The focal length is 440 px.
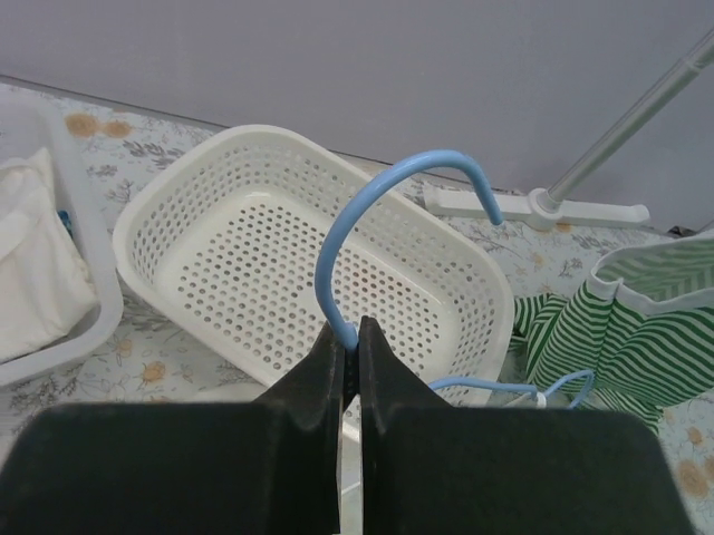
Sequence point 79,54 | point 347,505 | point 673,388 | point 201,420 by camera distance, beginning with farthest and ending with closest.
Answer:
1. point 79,54
2. point 673,388
3. point 347,505
4. point 201,420

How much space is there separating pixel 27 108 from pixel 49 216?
0.116 metres

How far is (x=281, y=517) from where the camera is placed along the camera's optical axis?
0.039 meters

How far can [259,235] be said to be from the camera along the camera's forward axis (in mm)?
496

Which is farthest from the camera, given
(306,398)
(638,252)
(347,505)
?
(638,252)

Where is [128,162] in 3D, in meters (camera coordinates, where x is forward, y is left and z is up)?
(0.508, 0.267, 0.129)

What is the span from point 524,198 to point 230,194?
397 mm

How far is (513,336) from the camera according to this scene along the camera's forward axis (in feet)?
1.616

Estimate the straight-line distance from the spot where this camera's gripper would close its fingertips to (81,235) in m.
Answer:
0.295

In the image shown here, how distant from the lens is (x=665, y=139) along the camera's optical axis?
578 millimetres

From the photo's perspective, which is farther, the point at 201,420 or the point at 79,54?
the point at 79,54

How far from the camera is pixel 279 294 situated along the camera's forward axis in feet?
1.527

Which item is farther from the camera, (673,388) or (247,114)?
(247,114)

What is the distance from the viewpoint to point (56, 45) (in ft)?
1.662

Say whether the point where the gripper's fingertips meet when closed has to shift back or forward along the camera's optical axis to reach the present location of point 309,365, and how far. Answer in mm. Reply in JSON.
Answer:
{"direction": "back", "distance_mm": 50}

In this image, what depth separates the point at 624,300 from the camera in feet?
0.906

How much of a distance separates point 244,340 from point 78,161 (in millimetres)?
216

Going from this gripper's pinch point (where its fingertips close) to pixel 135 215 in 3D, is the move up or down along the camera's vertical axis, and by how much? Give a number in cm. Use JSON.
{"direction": "up", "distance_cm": 6.8}

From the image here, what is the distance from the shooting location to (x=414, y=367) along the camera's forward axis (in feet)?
1.520

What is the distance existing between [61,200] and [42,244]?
0.053 m

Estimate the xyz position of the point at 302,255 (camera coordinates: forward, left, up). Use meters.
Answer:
(0.496, 0.062, 0.019)

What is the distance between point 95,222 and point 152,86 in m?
0.281

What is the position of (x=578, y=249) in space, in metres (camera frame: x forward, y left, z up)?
(0.624, -0.316, 0.033)

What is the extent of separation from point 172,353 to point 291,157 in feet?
0.790

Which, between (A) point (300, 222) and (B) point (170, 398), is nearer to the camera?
(B) point (170, 398)

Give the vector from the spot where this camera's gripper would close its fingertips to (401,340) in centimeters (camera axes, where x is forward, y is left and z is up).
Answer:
(32.6, -4.9, -5.5)

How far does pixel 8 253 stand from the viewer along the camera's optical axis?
0.355m
